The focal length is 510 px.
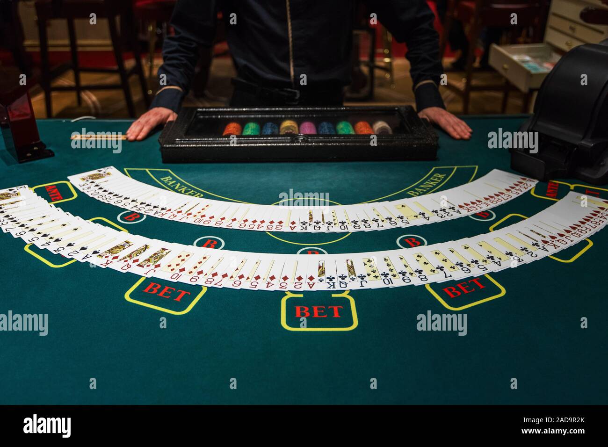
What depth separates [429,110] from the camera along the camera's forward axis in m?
2.01

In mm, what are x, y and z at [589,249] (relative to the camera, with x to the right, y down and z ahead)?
(690, 63, 1241)

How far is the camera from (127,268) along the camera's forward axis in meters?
1.17

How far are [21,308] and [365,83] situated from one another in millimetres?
5083

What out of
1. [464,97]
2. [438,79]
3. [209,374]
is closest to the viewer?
[209,374]

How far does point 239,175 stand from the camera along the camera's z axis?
1.64m

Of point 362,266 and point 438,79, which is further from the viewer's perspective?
point 438,79

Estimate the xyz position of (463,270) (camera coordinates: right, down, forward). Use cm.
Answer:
(36, 10, 116)

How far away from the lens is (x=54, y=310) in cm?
105

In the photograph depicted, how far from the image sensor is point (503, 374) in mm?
878

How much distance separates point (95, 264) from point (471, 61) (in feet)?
13.3

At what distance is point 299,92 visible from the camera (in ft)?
7.71

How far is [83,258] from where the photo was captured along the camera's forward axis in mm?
1215

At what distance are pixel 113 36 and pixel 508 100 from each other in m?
3.95

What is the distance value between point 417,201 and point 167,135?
85 centimetres

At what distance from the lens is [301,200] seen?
4.86 feet

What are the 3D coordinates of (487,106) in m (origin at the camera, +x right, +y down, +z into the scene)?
(1.92, -1.22, 5.36)

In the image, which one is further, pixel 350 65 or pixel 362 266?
pixel 350 65

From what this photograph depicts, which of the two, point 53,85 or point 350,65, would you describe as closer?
point 350,65

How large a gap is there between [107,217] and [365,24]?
14.6 feet

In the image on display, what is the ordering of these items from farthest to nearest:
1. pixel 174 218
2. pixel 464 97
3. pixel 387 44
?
pixel 387 44
pixel 464 97
pixel 174 218

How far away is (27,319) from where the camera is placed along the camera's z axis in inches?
40.0

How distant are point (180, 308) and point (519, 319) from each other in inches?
26.6
